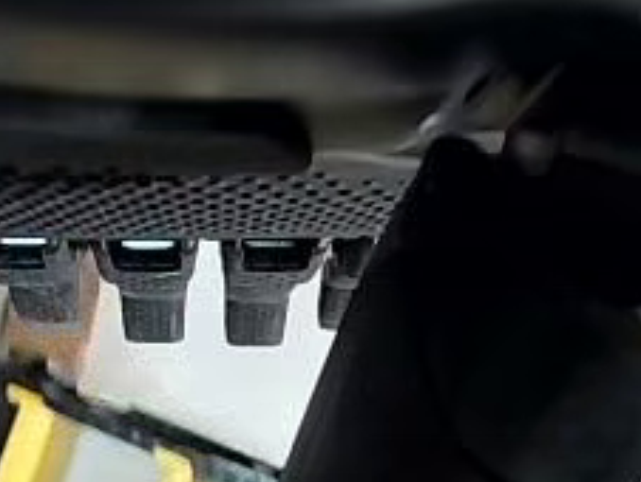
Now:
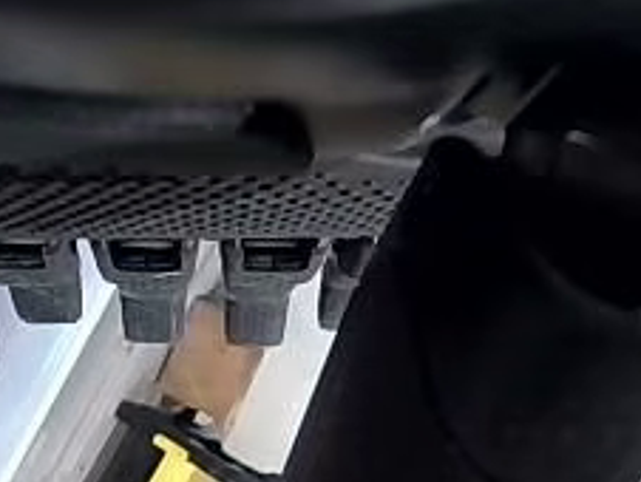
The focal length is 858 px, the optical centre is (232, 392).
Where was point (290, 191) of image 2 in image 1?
on the gripper
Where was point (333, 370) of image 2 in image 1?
on the gripper
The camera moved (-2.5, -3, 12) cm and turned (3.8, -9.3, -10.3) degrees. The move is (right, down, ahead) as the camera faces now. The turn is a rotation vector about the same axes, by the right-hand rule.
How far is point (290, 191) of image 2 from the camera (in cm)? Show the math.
In image 1: it moves with the camera, so can't triangulate
Estimated depth ≈ 8.0 cm
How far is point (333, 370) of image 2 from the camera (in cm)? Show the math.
In image 1: it moves with the camera, so can't triangulate
Estimated depth ≈ 6.9 cm
